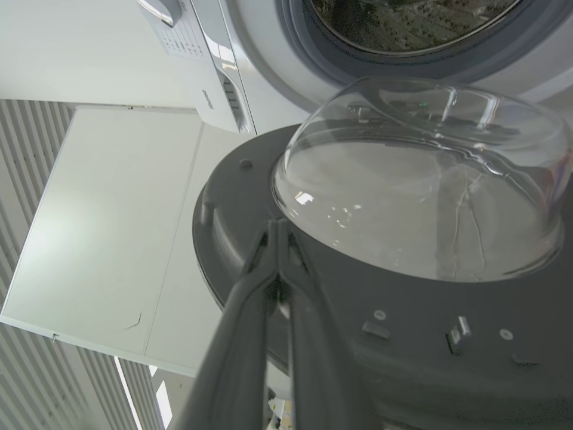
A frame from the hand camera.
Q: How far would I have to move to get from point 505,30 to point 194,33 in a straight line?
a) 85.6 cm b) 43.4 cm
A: b) 43.4 cm
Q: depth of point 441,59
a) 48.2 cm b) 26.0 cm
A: a) 48.2 cm
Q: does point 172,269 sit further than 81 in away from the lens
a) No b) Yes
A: a) No
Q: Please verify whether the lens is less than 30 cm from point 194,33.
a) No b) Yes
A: a) No
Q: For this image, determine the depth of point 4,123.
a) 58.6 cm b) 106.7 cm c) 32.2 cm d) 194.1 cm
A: d) 194.1 cm
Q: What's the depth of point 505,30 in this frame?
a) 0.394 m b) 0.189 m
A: a) 0.394 m
